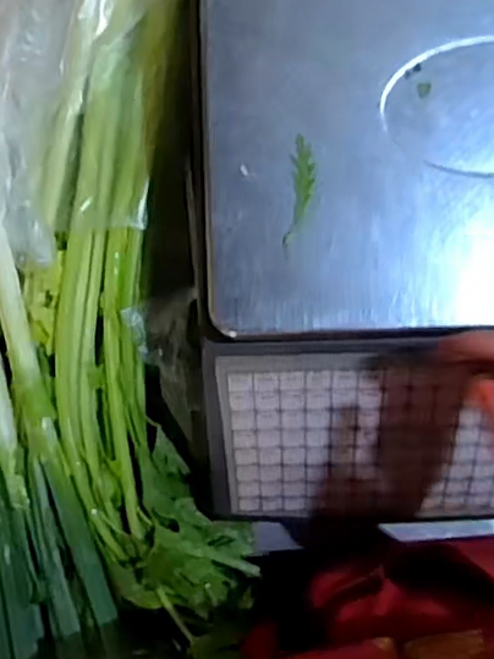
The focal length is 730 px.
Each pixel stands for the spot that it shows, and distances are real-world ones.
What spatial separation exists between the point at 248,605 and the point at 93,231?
308 millimetres

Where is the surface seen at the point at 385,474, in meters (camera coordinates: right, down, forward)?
(0.101, 0.106, 0.524)

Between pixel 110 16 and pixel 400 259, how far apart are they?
0.987ft

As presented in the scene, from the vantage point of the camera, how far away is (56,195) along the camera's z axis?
55.6 centimetres

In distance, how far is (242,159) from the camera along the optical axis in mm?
438

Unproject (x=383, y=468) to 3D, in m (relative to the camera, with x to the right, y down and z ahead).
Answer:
(0.098, 0.101, 0.521)

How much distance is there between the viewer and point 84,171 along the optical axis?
0.559 meters

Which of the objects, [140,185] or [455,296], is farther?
[140,185]

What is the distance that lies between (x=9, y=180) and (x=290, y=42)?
0.244m

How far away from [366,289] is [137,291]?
19.3 cm

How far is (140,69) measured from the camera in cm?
55.6

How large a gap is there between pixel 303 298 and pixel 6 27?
12.92 inches

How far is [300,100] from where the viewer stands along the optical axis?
0.438 meters

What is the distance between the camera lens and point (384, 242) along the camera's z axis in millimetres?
436

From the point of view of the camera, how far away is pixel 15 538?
0.539m

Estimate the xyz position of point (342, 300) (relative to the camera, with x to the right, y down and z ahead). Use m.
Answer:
(0.057, -0.017, 0.432)

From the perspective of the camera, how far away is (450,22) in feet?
1.453

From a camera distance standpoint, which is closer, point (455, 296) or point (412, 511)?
point (455, 296)

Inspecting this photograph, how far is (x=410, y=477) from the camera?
52.4cm

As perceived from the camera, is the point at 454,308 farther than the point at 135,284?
No

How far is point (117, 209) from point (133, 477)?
20.2 cm
